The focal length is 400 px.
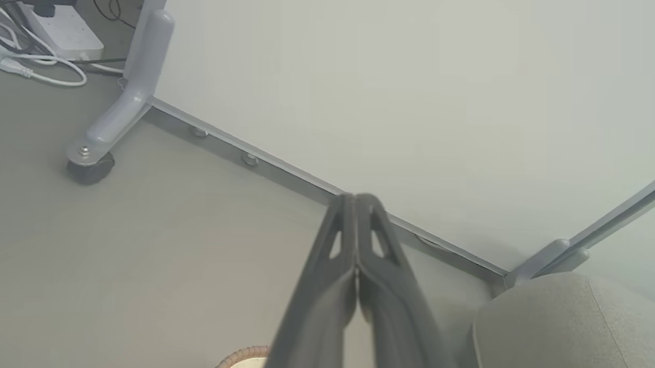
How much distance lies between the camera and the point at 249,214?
0.792m

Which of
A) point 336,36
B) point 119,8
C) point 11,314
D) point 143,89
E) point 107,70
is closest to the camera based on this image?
point 11,314

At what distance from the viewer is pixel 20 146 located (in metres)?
0.653

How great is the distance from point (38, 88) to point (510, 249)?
41.09 inches

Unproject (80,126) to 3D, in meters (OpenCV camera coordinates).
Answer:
(-0.438, -0.103, 0.735)

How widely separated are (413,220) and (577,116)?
15.62 inches

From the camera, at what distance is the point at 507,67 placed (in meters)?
0.641

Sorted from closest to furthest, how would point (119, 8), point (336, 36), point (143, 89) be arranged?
point (336, 36), point (143, 89), point (119, 8)

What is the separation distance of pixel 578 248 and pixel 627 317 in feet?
1.331

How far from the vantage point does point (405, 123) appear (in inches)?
28.87

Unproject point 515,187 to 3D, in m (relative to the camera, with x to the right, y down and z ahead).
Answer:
(0.400, 0.007, 0.810)

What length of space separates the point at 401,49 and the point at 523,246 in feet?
1.938

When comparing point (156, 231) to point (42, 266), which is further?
point (156, 231)

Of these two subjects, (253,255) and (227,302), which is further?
(253,255)

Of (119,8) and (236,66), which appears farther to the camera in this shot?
(119,8)

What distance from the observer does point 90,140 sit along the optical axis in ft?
2.091

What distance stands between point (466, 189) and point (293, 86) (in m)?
0.418

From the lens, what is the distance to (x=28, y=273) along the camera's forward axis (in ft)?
1.777

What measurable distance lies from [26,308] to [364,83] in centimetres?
57.6

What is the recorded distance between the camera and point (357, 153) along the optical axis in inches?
31.00

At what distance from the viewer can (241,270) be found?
70.4cm

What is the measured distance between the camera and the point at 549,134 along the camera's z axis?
716 millimetres

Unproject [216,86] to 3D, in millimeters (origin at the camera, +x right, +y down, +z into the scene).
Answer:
(-196, -175, 725)
